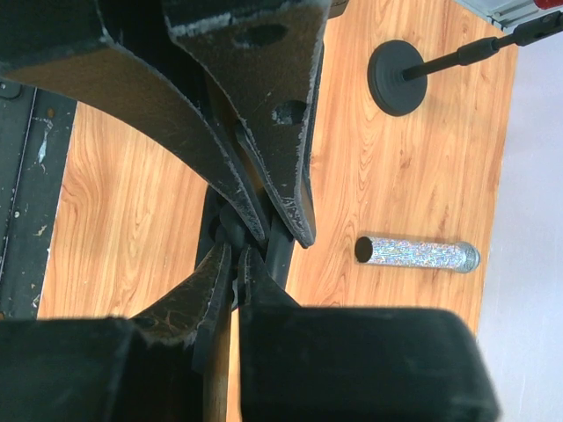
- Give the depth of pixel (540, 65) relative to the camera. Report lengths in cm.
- ~69.5 centimeters
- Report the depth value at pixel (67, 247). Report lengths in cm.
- ~36.5 centimeters
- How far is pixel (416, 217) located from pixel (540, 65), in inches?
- ~14.6 inches
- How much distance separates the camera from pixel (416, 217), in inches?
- ~24.3 inches
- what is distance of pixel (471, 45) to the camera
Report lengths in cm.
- ~46.6 centimeters
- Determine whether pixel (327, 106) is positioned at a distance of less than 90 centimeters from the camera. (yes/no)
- yes
